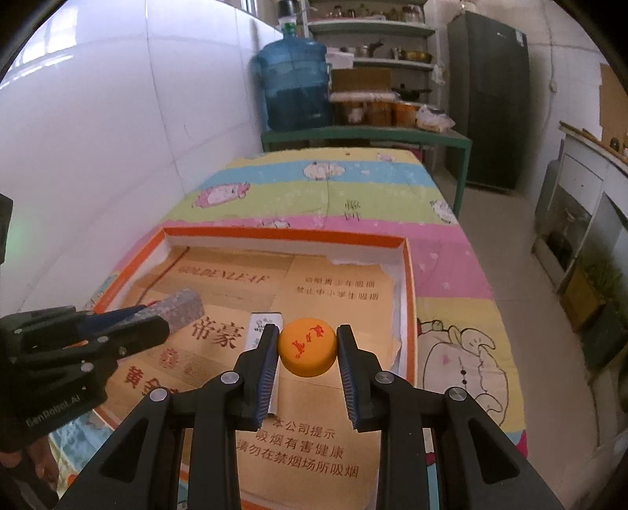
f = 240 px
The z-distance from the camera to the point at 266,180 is 0.441 meters.
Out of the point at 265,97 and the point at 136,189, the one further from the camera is the point at 265,97.
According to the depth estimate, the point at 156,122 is 0.338 meters from the camera.
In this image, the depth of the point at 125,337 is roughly 0.103 meters.
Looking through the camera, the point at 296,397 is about 0.145 meters away.
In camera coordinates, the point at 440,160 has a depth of 1.807 meters.
